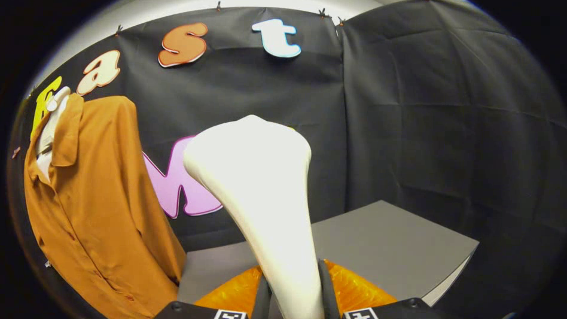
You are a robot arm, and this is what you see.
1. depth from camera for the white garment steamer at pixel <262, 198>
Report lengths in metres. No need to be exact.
0.12 metres.
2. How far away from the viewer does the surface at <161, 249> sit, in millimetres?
251 millimetres.
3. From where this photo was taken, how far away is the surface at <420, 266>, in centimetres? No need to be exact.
20 centimetres.
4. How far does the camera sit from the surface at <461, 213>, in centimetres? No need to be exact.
47 centimetres.
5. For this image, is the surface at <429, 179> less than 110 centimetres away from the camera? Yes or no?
Yes.
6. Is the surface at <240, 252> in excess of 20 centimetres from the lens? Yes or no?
Yes.
